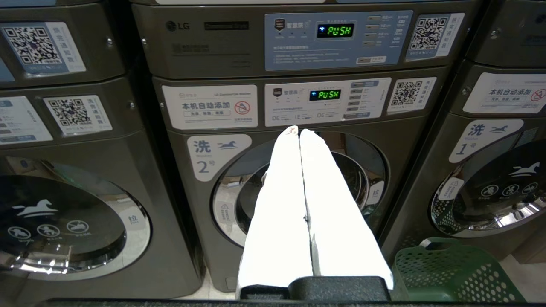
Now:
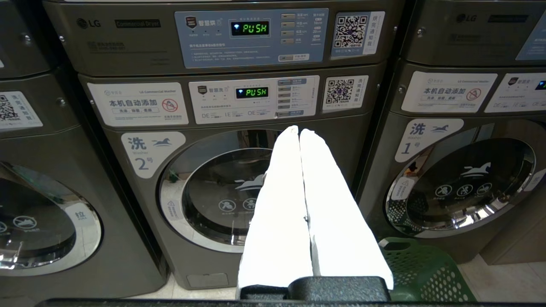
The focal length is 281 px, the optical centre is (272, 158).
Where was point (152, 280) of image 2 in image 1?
[188, 283]
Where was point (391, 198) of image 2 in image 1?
[438, 199]
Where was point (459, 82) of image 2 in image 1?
[526, 82]
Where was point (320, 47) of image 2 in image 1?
[398, 49]
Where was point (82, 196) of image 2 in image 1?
[137, 200]
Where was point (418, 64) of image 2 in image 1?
[487, 65]
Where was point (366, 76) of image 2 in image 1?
[434, 78]
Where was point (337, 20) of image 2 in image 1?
[418, 22]
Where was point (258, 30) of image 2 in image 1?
[342, 32]
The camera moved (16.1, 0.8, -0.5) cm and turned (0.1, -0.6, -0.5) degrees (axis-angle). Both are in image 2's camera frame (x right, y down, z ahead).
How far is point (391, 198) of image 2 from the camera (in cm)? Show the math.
Same point in image 1: (438, 199)
Lens distortion: small
Without the rotation = (438, 199) rotated by (-0.1, 0.6, 0.5) degrees = (442, 201)
Parallax in x = 442 - 391 = 51 px
Pixels from centre = 442 - 272 = 170 px
Depth = (focal length * move right - pixels from centre * move ahead) / parallax = (281 * 16.1 - 170 * (-0.5)) / 51 = (4524.1 - (-85)) / 51 = 4609.1 / 51 = 90.4 cm
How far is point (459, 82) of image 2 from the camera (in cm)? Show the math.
Same point in image 1: (526, 82)
Lens distortion: small
Without the rotation = (526, 82) rotated by (-0.1, 0.6, 0.5) degrees = (532, 84)
Parallax in x = 532 - 459 = 73 px
Pixels from centre = 532 - 272 = 260 px
Depth = (focal length * move right - pixels from centre * move ahead) / parallax = (281 * 16.1 - 260 * (-0.5)) / 73 = (4524.1 - (-130)) / 73 = 4654.1 / 73 = 63.8 cm
